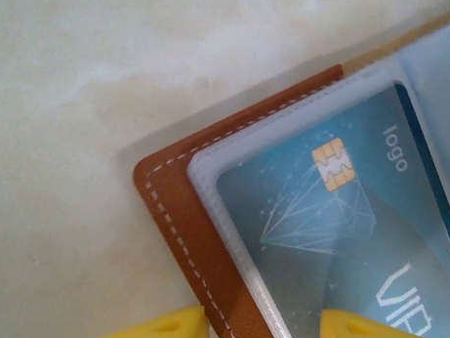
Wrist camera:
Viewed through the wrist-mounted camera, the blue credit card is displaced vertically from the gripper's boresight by 2.4 centimeters up.
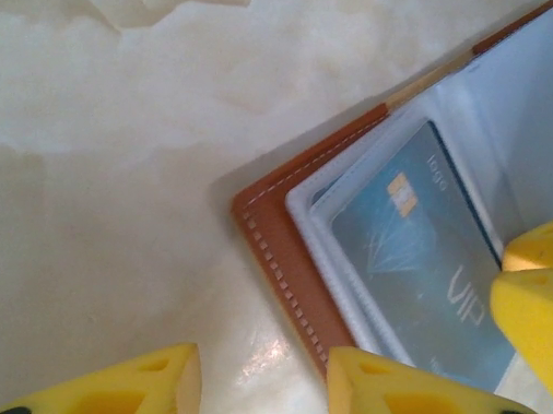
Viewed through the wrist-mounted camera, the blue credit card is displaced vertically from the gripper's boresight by 1.1 centimeters up.
